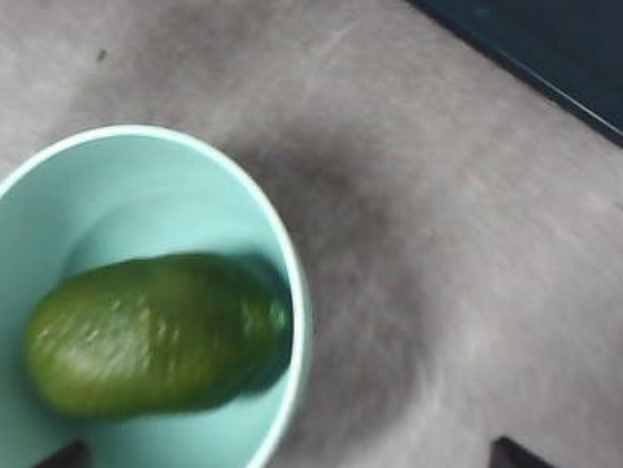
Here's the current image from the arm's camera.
Give the depth of the point at [570, 132] relative to the camera. [millimeters]
It's 230 mm away.
camera to the point at [546, 202] distance pls
[millimeters]
The point at [546, 202] sits about 228 mm away.
So how far away from us is the point at [417, 255] in this picture, in millimeters?
The depth is 236 mm.
please estimate depth for the point at [100, 428]
[millimeters]
It's about 239 mm away.
